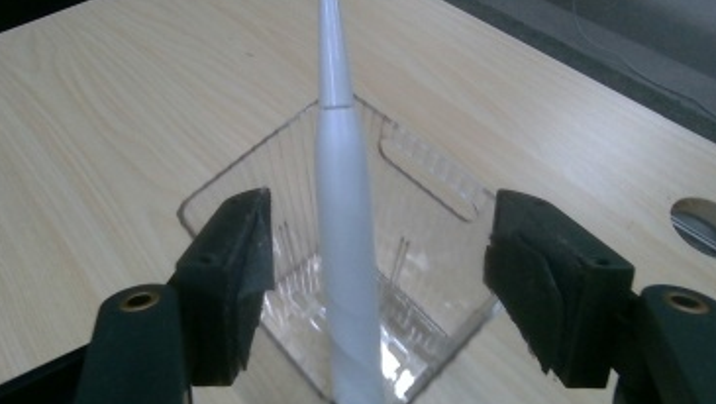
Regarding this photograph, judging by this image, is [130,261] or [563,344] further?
[130,261]

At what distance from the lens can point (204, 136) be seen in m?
0.33

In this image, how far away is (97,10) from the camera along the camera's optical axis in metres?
0.41

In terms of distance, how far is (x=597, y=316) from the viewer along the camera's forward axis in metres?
0.07

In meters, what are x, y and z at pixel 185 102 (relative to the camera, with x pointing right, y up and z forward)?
(-0.143, 0.082, 0.346)

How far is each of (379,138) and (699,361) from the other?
0.15 m

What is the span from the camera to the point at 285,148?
7.38 inches

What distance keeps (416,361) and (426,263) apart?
5.9 centimetres

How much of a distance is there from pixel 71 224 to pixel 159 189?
0.06m

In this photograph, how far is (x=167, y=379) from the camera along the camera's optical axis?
0.166 ft

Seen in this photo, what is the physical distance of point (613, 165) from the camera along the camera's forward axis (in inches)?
12.91

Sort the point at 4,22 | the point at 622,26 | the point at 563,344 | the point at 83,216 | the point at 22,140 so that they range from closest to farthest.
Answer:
1. the point at 563,344
2. the point at 83,216
3. the point at 22,140
4. the point at 4,22
5. the point at 622,26

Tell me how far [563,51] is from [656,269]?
1.43 metres

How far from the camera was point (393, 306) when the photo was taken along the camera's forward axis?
0.25 m

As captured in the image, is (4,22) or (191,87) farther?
(4,22)

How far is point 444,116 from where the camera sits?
350 mm

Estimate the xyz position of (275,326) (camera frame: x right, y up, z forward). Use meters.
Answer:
(-0.048, -0.072, 0.247)

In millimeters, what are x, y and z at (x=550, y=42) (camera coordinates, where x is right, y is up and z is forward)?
(678, 566, 1511)

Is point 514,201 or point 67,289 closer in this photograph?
point 514,201

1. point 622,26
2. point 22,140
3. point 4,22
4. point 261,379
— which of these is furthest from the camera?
point 622,26

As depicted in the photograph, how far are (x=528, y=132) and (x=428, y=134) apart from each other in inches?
3.17

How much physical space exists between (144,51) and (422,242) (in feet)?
1.06

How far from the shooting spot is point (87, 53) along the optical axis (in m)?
0.38
